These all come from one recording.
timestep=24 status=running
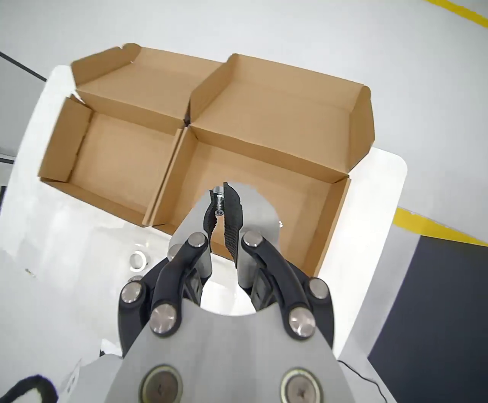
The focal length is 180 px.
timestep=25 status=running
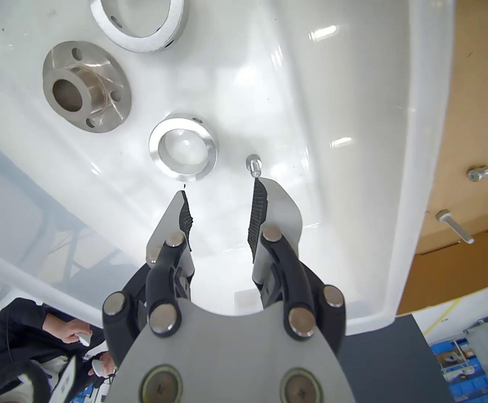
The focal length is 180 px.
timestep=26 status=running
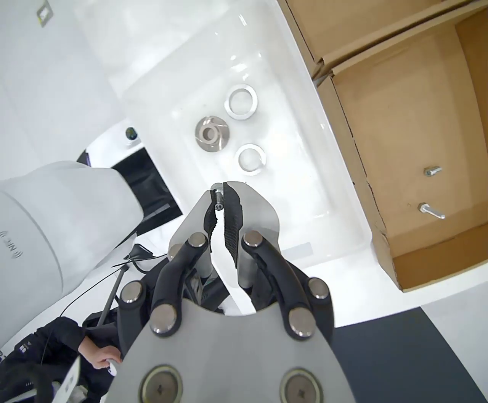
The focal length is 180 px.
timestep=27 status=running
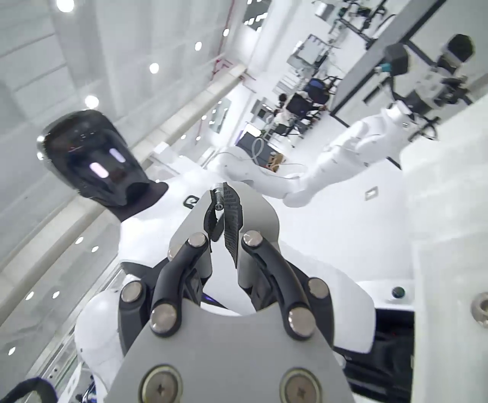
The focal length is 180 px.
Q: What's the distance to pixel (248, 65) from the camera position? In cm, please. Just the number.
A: 625.7
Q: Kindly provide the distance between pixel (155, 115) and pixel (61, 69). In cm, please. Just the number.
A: 245.2
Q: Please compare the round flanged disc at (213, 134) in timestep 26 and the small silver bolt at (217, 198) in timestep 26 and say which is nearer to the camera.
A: small silver bolt
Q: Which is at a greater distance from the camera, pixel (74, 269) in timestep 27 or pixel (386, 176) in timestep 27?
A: pixel (74, 269) in timestep 27
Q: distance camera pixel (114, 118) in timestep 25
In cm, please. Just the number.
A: 12.6
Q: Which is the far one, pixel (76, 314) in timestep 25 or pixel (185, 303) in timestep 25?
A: pixel (76, 314) in timestep 25
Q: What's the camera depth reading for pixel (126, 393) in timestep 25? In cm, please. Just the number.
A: 4.2
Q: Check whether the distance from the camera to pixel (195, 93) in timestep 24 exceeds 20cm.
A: yep
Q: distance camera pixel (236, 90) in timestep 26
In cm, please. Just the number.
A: 25.9
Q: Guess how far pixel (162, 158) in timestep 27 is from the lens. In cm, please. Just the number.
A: 482.2
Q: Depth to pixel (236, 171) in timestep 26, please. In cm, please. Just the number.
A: 30.8
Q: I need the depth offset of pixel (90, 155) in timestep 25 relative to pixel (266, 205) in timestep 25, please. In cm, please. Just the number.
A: 5.2
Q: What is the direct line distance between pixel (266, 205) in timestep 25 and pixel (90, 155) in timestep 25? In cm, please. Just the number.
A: 15.2
